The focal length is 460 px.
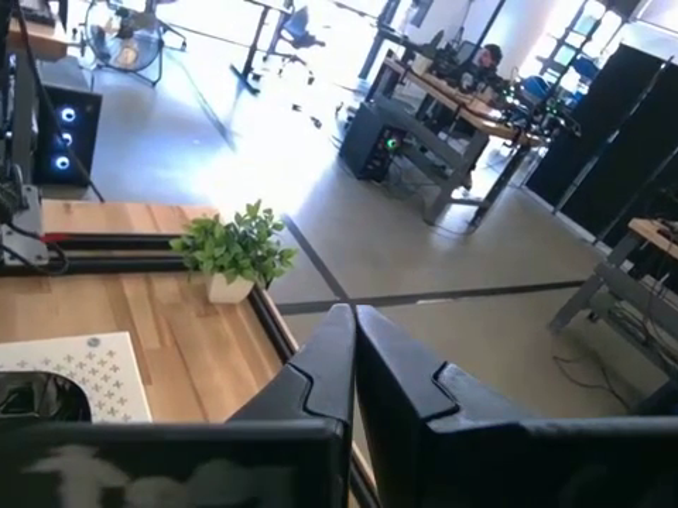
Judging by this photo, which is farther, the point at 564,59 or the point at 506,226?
the point at 564,59

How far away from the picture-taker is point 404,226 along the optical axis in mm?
3417

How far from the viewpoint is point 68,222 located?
71.1cm

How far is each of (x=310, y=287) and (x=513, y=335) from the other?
129.2 cm

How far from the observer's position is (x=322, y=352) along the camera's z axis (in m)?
0.079

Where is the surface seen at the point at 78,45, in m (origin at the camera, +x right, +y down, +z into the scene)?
(-1.929, -1.541, 3.285)

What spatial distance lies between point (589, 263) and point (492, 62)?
2037mm

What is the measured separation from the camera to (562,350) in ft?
9.297

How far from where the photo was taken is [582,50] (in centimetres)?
452.6

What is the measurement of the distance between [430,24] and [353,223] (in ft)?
7.570

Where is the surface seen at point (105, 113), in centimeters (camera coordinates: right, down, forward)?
(-157.7, -94.7, 301.4)

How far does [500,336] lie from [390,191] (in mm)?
1645

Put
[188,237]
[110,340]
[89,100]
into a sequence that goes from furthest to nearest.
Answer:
[89,100], [188,237], [110,340]

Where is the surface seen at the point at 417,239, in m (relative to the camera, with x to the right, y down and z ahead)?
(0.560, -0.108, 3.343)

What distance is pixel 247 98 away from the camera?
441.6cm

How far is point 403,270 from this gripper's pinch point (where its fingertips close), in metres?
2.808

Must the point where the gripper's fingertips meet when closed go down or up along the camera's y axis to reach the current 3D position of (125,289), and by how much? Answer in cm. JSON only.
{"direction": "down", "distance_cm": 3.4}

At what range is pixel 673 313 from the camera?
2.478 meters

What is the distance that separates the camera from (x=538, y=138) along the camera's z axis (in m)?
3.618

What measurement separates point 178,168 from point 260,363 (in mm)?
2432

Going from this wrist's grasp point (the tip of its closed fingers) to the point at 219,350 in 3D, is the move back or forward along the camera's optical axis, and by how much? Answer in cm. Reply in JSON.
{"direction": "forward", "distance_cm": 52.7}

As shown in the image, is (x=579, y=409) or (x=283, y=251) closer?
(x=283, y=251)

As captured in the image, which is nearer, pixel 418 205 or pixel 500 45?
pixel 418 205

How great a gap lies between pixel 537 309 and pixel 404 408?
132.44 inches

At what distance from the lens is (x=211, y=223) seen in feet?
2.129

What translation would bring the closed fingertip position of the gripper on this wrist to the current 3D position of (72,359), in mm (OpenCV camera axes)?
(-222, 68, 253)

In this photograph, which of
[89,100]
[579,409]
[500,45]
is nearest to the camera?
[89,100]
